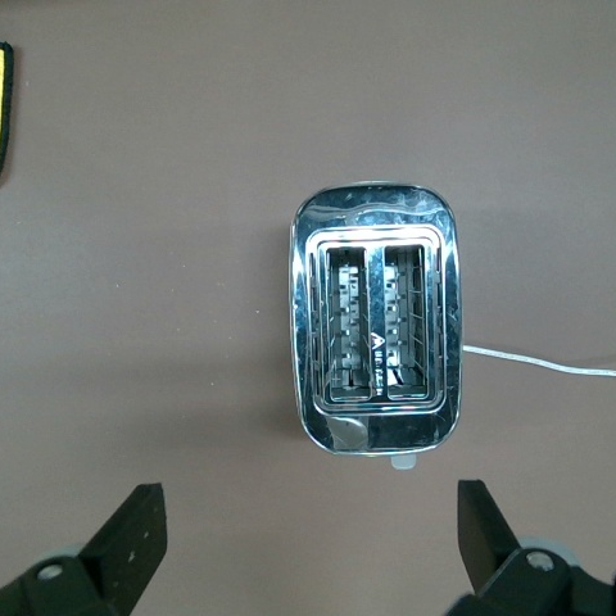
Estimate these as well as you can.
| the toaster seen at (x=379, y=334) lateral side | Right. |
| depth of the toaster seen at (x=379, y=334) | 45.0 cm. |
